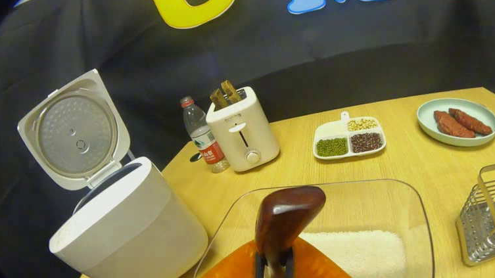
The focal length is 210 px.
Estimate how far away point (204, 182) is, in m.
0.523
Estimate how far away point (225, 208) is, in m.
0.404
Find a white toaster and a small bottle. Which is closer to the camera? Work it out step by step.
White toaster: at (236, 122), depth: about 42.4 cm
Small bottle: at (199, 132), depth: about 47.2 cm
Depths: 42.4 < 47.2
Closer: white toaster
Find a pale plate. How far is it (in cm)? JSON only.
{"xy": [438, 104], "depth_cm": 38.9}
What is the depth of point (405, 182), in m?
0.292
